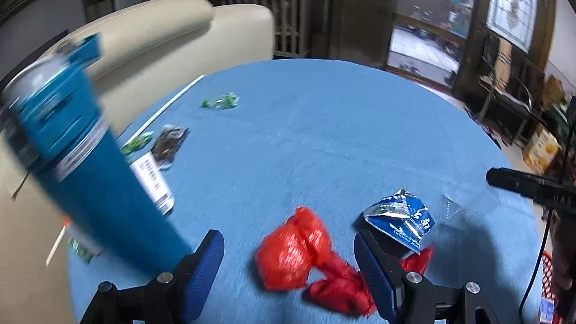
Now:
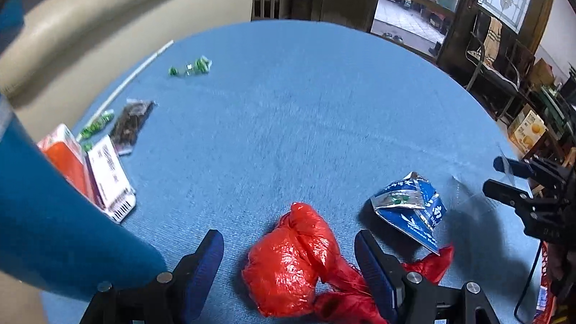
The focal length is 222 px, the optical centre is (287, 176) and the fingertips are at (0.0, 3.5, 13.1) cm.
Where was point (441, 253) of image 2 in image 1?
[421, 253]
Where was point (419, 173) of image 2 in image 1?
[409, 190]
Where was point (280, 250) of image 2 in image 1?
[284, 237]
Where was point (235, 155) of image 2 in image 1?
[255, 174]
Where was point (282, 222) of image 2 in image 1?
[288, 221]
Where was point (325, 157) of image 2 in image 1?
[329, 177]
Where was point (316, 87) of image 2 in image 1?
[327, 121]
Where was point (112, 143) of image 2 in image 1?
[153, 159]
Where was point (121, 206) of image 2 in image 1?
[161, 207]
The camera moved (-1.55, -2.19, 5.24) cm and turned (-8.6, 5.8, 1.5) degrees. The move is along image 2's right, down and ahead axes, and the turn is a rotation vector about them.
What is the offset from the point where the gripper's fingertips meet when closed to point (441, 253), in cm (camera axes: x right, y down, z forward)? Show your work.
Same point in image 1: (421, 253)
Lens distortion: too large to triangulate
Estimated depth ≈ 14.3 cm
Right of the camera ≈ 12.7 cm
Down from the camera ≈ 6.4 cm
Offset = (right, down, depth) - fingertips = (12.7, 6.4, 14.3) - (0.0, 3.5, 13.1) = (12.7, 2.9, 1.2) cm
If I closed now, would that point be between the fingertips? no
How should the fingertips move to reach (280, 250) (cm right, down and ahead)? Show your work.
Same point in image 1: (284, 237)
Lens distortion: small
With the camera's turn undone = (284, 237) rotated by (8.6, -5.8, -1.5) degrees = (263, 203)
Shift in y = 203 - 250 = -47 px
Pixels from centre = 203 - 176 = 27 px
Depth = (focal length × move down - pixels from centre × move ahead) / shift = (222 × (-2.19) - 27 × 5.24) / (-47) = (-486.18 - 141.48) / (-47) = -627.66 / (-47) = 13.4 cm
Right of the camera ≈ -0.5 cm
Down from the camera ≈ 4.6 cm
Offset = (right, down, depth) - fingertips = (-0.5, 4.6, 13.4) - (0.0, 3.5, 13.1) = (-0.5, 1.1, 0.3) cm
If I closed now, would that point be between the fingertips? maybe
